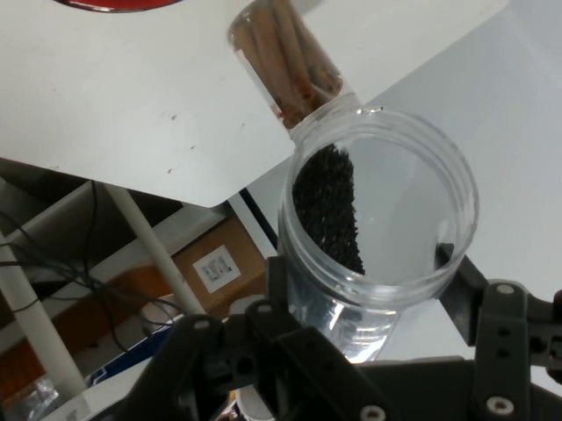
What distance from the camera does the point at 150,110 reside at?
1.573 feet

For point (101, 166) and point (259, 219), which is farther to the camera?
point (259, 219)

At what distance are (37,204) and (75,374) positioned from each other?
0.972 meters

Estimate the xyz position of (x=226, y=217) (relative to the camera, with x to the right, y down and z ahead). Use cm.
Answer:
(-14.8, 2.1, 142.9)

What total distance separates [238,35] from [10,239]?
1.162 m

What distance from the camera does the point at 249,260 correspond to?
1.397 m

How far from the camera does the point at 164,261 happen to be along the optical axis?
1.229 m

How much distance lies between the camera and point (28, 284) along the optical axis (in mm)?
806

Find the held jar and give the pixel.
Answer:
(325, 206)

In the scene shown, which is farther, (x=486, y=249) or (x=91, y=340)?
(x=91, y=340)

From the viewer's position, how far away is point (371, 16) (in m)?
0.575

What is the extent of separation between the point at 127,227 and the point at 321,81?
3.894 feet

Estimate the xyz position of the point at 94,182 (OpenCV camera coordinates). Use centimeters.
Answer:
(-47.3, -6.9, 134.7)

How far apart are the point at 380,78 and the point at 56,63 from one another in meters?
0.541

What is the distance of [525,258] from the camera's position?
1.069 meters

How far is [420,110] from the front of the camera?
1.125 meters

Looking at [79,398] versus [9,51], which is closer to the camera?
[9,51]

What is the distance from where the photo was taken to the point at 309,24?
51.0 centimetres
